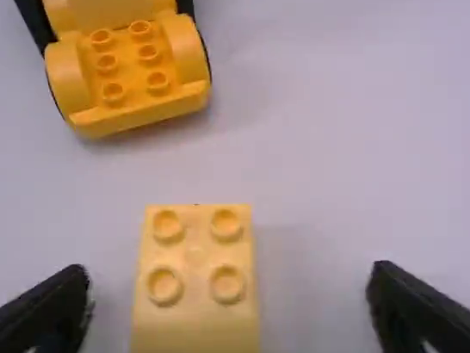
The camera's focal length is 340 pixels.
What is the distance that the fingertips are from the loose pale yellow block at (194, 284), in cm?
1.7 cm

